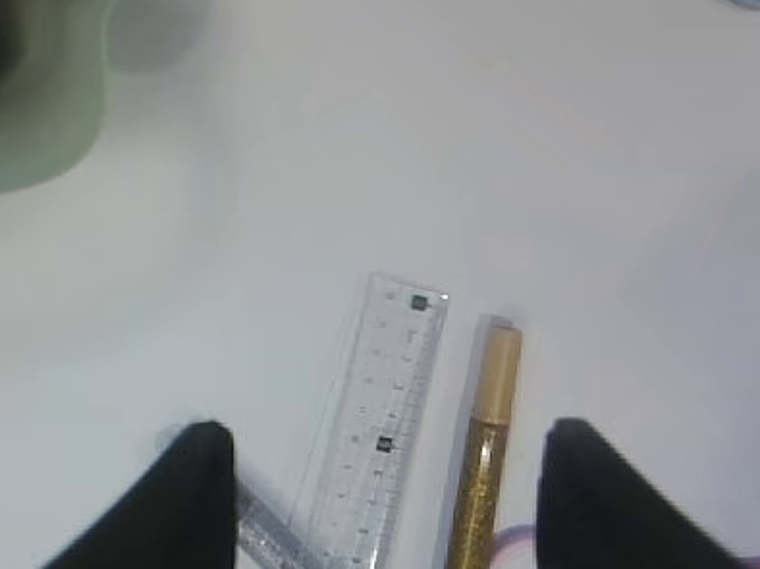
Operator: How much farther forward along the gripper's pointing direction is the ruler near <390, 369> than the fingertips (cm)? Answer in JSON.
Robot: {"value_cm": 19.0}
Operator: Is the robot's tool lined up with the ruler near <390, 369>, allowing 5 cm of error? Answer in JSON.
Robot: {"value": false}
